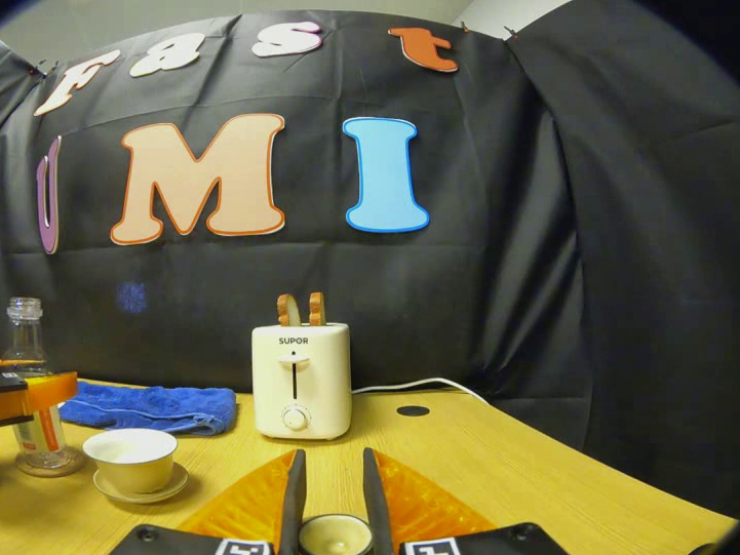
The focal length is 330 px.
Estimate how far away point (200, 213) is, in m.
0.574
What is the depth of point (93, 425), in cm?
35.6
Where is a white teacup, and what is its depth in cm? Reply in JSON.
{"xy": [129, 453], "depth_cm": 22.3}
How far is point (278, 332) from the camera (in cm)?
39.3
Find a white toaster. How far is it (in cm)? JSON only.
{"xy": [299, 353], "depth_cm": 38.9}
